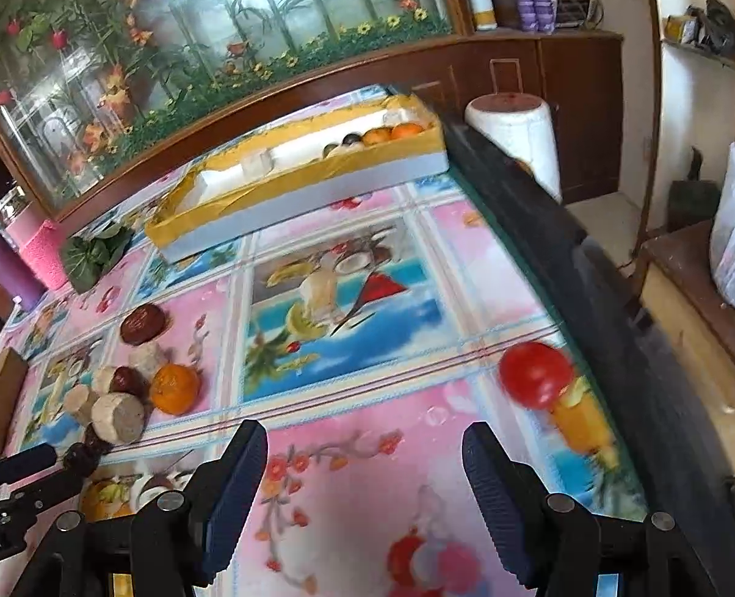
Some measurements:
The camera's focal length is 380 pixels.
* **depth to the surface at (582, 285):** 7 inches
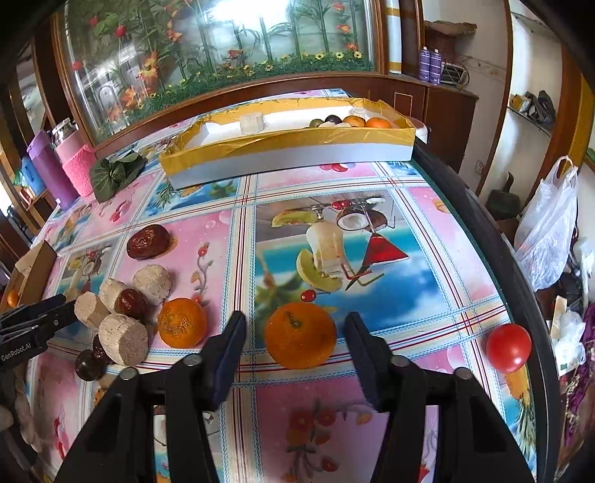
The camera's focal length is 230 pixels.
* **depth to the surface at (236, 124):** 13 inches
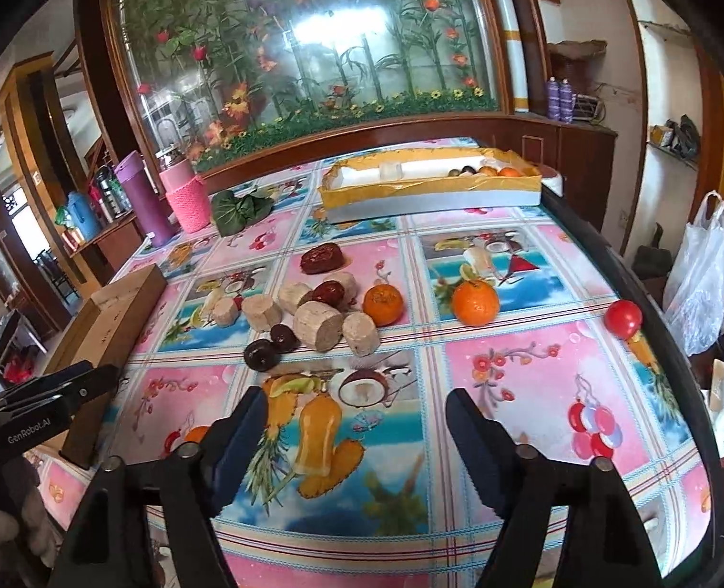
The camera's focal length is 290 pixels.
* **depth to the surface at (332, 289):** 9 inches
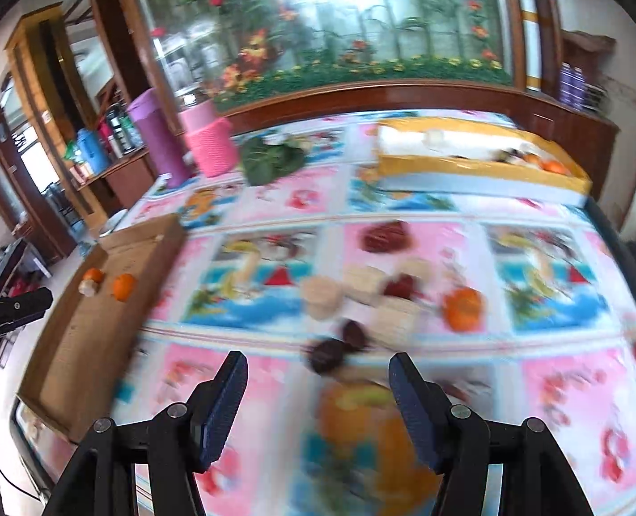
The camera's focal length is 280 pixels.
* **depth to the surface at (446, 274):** 8 inches
